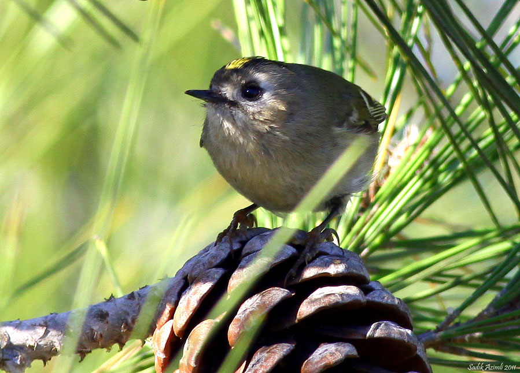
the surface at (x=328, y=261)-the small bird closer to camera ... the surface at (x=328, y=261)
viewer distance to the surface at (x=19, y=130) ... 0.204 m
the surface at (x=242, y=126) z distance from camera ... 0.250 m
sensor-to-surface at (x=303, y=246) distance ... 0.182 m
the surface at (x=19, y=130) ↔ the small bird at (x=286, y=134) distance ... 0.076 m
